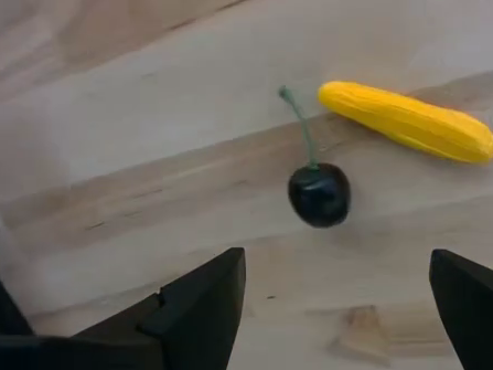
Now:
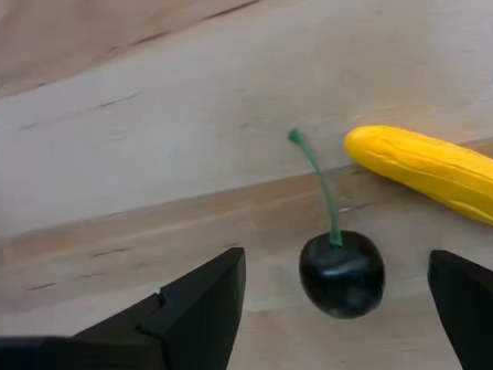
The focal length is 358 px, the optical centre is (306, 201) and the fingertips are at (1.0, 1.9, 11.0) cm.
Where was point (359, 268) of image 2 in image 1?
[330, 184]
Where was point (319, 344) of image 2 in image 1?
[310, 263]
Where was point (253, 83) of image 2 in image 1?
[254, 57]
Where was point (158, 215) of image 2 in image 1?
[186, 160]
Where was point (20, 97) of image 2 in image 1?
[84, 74]
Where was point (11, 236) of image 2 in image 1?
[71, 184]
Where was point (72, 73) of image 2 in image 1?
[123, 54]
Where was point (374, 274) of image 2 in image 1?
[341, 188]
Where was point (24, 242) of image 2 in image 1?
[82, 188]
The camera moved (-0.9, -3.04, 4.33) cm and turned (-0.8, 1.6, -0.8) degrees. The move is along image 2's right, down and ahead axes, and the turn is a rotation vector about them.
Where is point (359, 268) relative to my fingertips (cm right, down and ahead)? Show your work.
Same point in image 1: (330, 184)
Lens distortion: small
With the camera's turn undone = (330, 184) rotated by (0.8, -1.6, 0.8) degrees = (320, 179)
Parallax in y = 179 - 268 = -89 px
Pixels from centre = 179 - 201 = -22 px
Depth = (focal length × move down - pixels from centre × move ahead) / parallax = (358 × (-3.04) - (-22) × 4.33) / (-89) = (-1088.32 - (-95.26)) / (-89) = -993.06 / (-89) = 11.2 cm
Right of the camera = (x - centre x) × depth / focal length = (359 - 306) × 11.2 / 358 = 1.7 cm
Down from the camera = (y - centre y) × depth / focal length = (268 - 201) × 11.2 / 358 = 2.1 cm
Offset = (right, down, depth) - fingertips = (1.7, 2.1, 11.2) - (1.0, 1.9, 11.0) = (0.7, 0.2, 0.2) cm
Is that point where the fingertips would close? yes
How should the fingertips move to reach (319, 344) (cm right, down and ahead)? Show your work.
Same point in image 1: (310, 263)
Lens distortion: small
With the camera's turn undone = (310, 263) rotated by (0.8, -1.6, 0.8) degrees = (299, 258)
Parallax in y = 258 - 344 = -86 px
Pixels from centre = 258 - 201 = 57 px
Depth = (focal length × move down - pixels from centre × move ahead) / parallax = (358 × (-3.04) - 57 × 4.33) / (-86) = (-1088.32 - 246.81) / (-86) = -1335.13 / (-86) = 15.5 cm
Right of the camera = (x - centre x) × depth / focal length = (319 - 306) × 15.5 / 358 = 0.6 cm
Down from the camera = (y - centre y) × depth / focal length = (344 - 201) × 15.5 / 358 = 6.2 cm
Offset = (right, down, depth) - fingertips = (0.6, 6.2, 15.5) - (1.0, 1.9, 11.0) = (-0.4, 4.3, 4.5) cm
Is that point where the fingertips would close? no
